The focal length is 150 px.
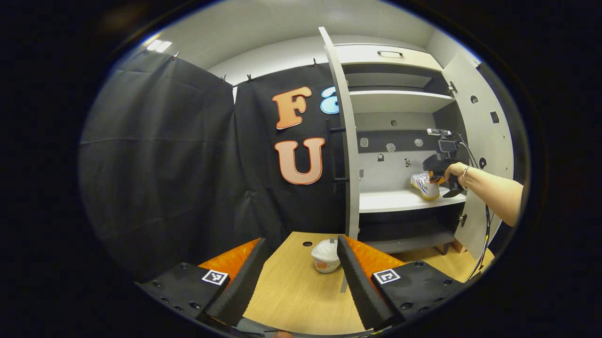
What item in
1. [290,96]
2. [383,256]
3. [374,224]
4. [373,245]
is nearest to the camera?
[383,256]

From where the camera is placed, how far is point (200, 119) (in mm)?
657

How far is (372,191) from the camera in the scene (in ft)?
2.12

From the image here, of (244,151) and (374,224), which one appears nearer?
(374,224)

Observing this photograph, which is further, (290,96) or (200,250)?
(290,96)

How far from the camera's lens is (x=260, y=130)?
3.063 feet

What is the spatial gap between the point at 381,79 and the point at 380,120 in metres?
0.25

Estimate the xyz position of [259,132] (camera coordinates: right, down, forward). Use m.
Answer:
(-0.264, -0.284, 0.932)

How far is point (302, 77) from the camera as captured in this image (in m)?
0.87

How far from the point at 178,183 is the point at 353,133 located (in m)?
0.70

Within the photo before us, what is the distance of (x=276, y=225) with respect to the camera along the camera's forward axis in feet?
3.09

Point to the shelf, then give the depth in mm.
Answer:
[399,200], 459 mm

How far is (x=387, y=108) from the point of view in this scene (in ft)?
1.87

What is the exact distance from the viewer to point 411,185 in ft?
1.99

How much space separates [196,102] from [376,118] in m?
0.99

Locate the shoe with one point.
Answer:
(425, 185)

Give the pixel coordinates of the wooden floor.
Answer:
(291,296)

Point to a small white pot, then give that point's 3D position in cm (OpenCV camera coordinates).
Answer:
(325,256), at (9.1, 34.7, 45.3)

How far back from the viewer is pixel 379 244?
457 millimetres

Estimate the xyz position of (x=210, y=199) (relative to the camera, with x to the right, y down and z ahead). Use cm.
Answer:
(-45.7, 16.5, 65.8)

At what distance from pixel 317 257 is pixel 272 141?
76.7cm
